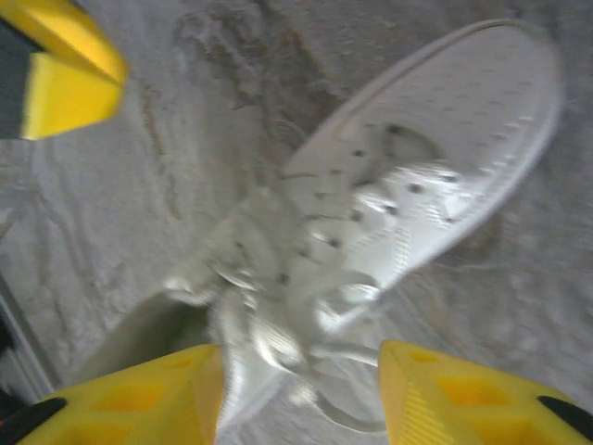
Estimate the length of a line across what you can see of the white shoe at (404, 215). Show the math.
Actual size ≈ 19.9 cm
Opposite edges: (224, 407), (556, 55)
Apparent size = √((556 − 224)² + (407 − 55)²) = 484 px
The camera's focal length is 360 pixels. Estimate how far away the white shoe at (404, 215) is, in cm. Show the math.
Distance from the camera = focal length × actual size ÷ apparent size = 360 × 19.9 ÷ 484 = 14.8 cm
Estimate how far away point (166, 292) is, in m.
0.149
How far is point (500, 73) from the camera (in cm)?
15.1
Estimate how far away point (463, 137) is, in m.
0.145
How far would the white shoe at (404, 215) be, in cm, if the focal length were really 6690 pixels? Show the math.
Distance from the camera = focal length × actual size ÷ apparent size = 6690 × 19.9 ÷ 484 = 275.1 cm
